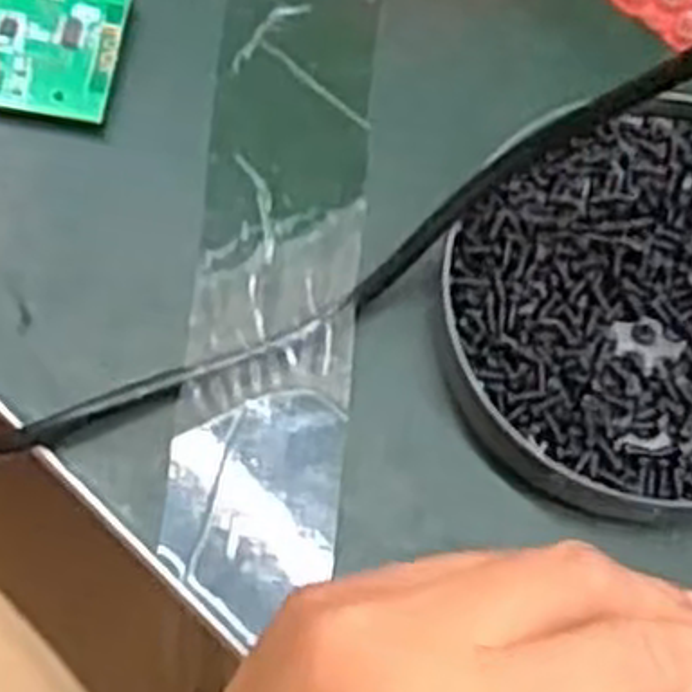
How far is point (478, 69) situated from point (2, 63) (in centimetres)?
13.6

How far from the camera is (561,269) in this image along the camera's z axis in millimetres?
350

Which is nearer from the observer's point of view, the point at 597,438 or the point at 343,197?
the point at 597,438

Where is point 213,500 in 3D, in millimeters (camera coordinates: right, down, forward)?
(-34, 40, 339)

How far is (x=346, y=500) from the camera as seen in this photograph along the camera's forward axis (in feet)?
1.124

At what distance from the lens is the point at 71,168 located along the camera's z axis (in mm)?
377

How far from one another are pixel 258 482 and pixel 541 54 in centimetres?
15.4

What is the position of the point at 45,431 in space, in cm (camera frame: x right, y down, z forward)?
(-7.8, 2.2, 34.1)

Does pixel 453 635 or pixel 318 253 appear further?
pixel 318 253

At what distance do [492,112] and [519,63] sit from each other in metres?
0.018

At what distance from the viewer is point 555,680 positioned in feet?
0.773

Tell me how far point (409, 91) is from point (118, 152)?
86 mm

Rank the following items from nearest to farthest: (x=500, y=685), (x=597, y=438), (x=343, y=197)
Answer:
1. (x=500, y=685)
2. (x=597, y=438)
3. (x=343, y=197)

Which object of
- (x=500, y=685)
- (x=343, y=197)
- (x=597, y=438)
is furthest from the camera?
(x=343, y=197)

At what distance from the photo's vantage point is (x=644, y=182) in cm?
36.0

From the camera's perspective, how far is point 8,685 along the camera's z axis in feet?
1.536

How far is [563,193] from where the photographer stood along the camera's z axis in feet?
1.170

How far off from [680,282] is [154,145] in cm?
15.1

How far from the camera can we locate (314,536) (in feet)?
1.110

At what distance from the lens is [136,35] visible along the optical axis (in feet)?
1.282

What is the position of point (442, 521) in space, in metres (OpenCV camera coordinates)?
(0.025, 0.046, 0.343)

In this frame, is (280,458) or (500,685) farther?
(280,458)

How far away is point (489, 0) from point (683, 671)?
0.752 feet
